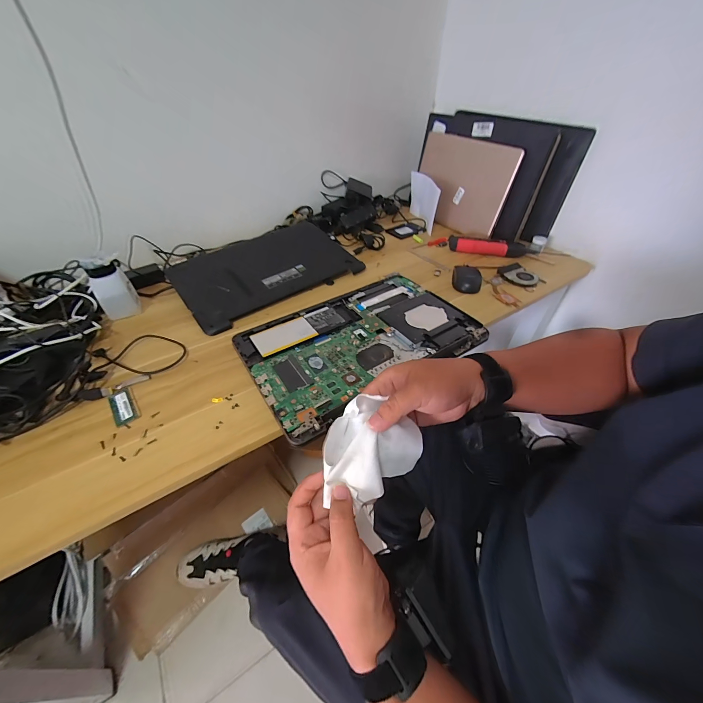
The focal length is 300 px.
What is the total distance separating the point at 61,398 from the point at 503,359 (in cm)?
58.6

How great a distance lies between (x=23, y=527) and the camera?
1.044ft

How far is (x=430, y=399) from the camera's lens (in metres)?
0.290

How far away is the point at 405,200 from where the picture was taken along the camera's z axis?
971mm

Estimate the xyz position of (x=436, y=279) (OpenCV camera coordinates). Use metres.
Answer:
(0.185, -0.159, 0.666)

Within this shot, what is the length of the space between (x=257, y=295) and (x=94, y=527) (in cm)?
41.8

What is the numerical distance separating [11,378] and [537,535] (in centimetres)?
69.4

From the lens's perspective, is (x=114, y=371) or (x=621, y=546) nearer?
(x=621, y=546)

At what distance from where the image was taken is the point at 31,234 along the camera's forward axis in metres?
0.591

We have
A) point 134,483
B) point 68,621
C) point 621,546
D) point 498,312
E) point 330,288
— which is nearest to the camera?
point 621,546

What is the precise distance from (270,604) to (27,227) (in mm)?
808

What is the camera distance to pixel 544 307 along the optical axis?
0.782 meters

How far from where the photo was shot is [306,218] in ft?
2.699

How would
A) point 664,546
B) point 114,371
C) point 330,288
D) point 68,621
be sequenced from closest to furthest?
1. point 664,546
2. point 114,371
3. point 330,288
4. point 68,621

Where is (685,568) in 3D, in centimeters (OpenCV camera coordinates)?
(22.7, 14.8, 20.7)

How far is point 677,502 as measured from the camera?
23.0 centimetres

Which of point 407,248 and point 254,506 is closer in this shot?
point 407,248

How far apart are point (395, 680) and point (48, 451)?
0.456 metres

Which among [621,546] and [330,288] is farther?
[330,288]

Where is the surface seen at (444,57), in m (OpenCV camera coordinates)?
(0.159, -0.505, 0.522)

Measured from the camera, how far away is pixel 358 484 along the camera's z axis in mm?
284

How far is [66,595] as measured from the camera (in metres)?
0.792

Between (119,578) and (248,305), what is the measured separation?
2.666ft
